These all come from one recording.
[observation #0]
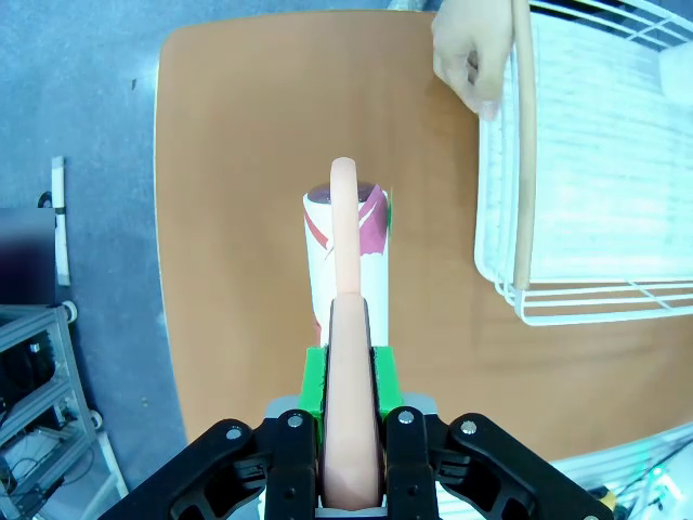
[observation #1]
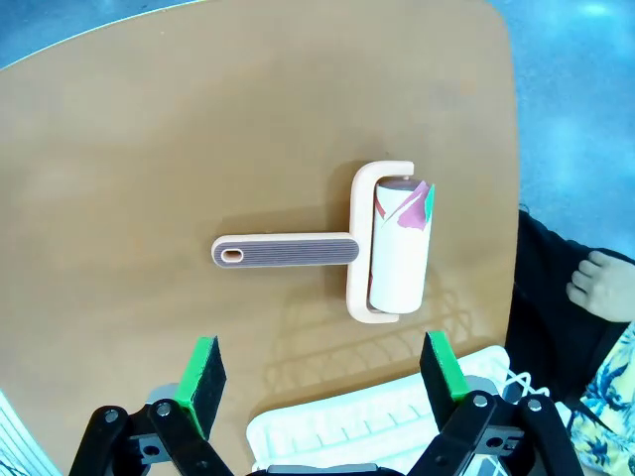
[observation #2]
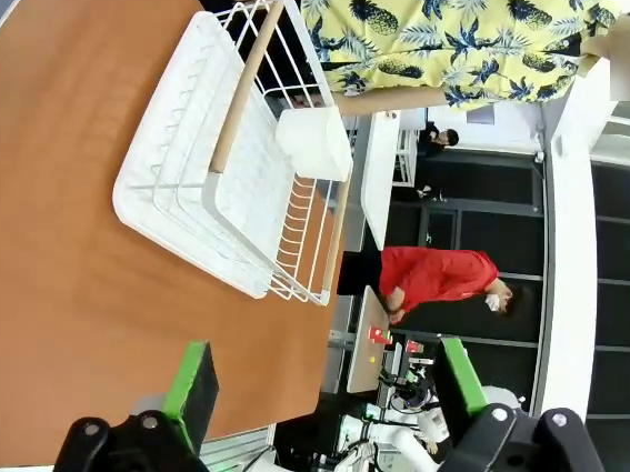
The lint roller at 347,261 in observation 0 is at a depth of 0.160m.
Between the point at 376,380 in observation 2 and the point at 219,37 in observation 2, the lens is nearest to the point at 219,37 in observation 2.
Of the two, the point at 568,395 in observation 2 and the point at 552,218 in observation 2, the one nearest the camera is the point at 568,395 in observation 2.
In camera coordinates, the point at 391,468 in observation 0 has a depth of 0.093m.
